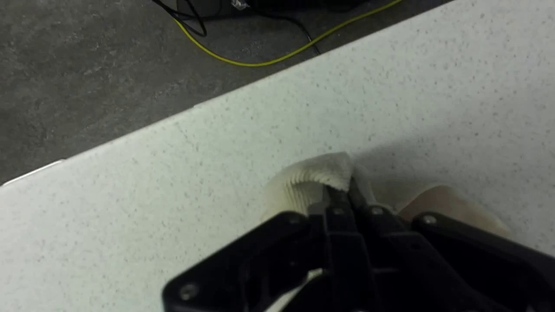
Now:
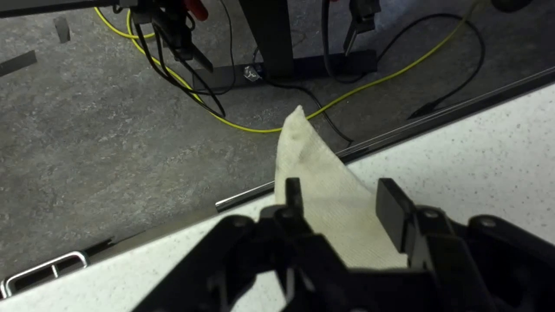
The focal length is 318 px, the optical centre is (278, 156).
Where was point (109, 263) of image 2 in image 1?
[91, 152]
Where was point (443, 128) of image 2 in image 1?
[409, 18]
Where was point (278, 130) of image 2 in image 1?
[266, 64]
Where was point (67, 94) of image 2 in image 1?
[46, 23]
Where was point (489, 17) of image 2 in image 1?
out of view
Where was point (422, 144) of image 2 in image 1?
[388, 35]
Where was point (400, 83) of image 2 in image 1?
[394, 15]
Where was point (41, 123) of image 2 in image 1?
[22, 54]
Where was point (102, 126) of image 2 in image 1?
[85, 58]
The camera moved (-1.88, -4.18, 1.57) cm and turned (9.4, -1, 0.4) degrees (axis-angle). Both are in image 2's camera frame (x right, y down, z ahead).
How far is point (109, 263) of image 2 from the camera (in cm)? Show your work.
In image 1: (91, 152)
Lens distortion: small
Corrected for the turn = (91, 152) rotated by (-9.4, 1, -0.4) degrees = (96, 206)
Disparity in y = 206 - 263 = -57 px
Pixels from centre = 206 - 156 = 50 px
Depth = (focal length × move down - pixels from centre × move ahead) / disparity = (318 × (-4.18) - 50 × 1.57) / (-57) = (-1329.24 - 78.5) / (-57) = -1407.74 / (-57) = 24.7 cm
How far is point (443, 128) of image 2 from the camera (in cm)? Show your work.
In image 1: (409, 18)
Lens distortion: small
Corrected for the turn = (409, 18) rotated by (-9.4, 1, -0.4) degrees = (407, 75)
Disparity in y = 75 - 128 = -53 px
Pixels from centre = 75 - 156 = -81 px
Depth = (focal length × move down - pixels from centre × move ahead) / disparity = (318 × (-4.18) - (-81) × 1.57) / (-53) = (-1329.24 - (-127.17)) / (-53) = -1202.07 / (-53) = 22.7 cm
